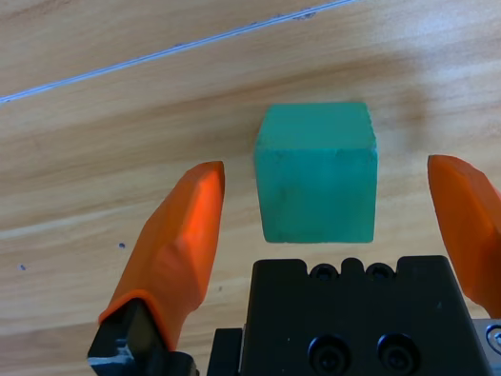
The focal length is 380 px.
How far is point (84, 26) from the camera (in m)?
0.145
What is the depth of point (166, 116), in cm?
16.2
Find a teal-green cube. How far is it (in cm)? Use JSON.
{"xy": [316, 148], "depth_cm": 12.0}
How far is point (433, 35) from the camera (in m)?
0.140
